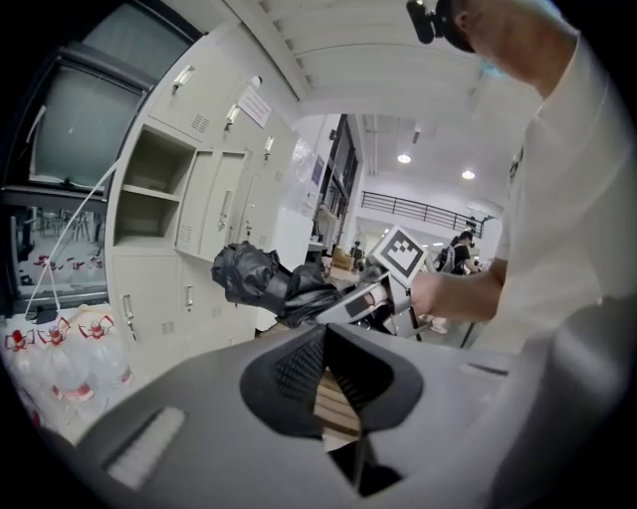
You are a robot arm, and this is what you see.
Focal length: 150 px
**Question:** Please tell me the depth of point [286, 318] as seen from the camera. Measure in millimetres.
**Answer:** 190 mm

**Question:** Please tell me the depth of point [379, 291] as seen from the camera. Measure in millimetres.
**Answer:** 186 mm

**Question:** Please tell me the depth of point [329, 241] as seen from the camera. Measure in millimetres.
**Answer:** 3006 mm

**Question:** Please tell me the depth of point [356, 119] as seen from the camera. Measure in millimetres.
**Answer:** 3426 mm

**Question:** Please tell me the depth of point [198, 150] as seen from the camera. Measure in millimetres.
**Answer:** 433 mm

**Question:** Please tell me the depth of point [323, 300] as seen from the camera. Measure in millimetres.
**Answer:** 196 mm

